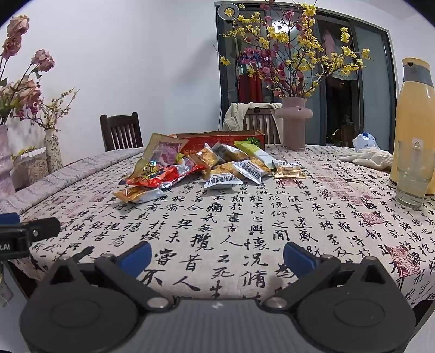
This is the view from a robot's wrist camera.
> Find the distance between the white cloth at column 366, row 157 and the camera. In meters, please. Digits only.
0.458
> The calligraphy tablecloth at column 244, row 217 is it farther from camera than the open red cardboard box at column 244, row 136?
No.
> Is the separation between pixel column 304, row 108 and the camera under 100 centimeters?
Yes.
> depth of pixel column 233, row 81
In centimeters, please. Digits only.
187.6
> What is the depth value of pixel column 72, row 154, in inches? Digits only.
30.9
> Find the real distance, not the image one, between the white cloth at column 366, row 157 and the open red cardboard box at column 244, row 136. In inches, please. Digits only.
14.3
